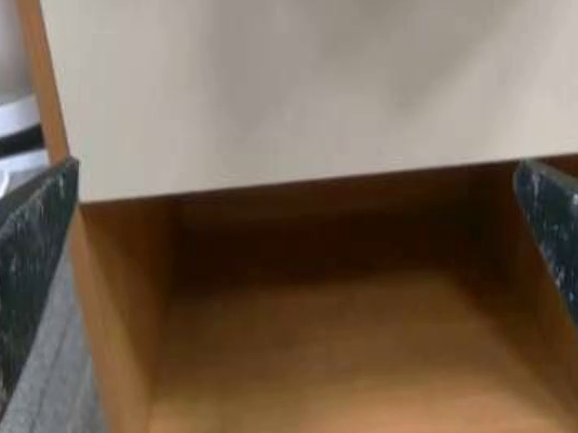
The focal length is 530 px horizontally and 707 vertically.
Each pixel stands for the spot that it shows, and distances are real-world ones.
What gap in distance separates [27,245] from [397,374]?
1.455 ft

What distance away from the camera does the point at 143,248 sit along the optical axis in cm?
47.2

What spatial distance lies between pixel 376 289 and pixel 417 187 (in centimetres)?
15.0

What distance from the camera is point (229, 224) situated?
67.7cm

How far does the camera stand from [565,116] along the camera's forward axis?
0.30m

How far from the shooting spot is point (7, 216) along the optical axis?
9.4cm

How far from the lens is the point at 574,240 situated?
4.18 inches

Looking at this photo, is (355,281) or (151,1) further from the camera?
(355,281)

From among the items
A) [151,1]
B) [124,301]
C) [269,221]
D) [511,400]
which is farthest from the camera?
[269,221]

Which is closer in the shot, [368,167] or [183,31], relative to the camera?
[183,31]

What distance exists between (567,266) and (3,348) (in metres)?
0.11

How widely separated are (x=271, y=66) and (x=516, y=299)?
0.39 meters

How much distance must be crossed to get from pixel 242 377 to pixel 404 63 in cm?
30.2

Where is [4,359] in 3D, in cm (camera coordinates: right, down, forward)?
(-4.9, 1.9, 8.9)

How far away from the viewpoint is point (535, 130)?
0.31 meters

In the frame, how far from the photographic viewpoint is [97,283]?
0.34 m

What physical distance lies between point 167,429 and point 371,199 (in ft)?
1.13

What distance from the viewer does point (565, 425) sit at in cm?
45.9

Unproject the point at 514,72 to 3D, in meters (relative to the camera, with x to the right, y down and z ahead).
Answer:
(0.121, -0.059, 0.290)

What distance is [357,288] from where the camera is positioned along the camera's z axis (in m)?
0.58

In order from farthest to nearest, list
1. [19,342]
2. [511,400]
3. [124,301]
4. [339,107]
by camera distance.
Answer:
[511,400] > [124,301] > [339,107] > [19,342]

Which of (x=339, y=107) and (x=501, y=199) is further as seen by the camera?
(x=501, y=199)

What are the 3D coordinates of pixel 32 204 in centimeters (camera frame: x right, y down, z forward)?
(-5.1, -0.2, 10.1)
